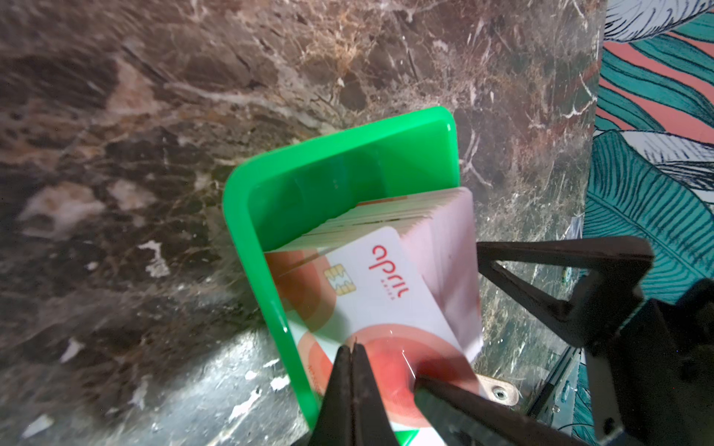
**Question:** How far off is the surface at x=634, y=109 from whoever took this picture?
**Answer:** 0.417 m

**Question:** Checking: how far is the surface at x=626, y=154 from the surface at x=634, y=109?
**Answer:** 0.069 m

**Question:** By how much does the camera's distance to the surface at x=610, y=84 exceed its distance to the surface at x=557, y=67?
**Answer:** 0.154 m

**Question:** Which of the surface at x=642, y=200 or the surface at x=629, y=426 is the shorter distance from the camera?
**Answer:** the surface at x=629, y=426

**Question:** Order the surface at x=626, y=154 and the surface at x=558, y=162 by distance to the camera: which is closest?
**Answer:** the surface at x=558, y=162

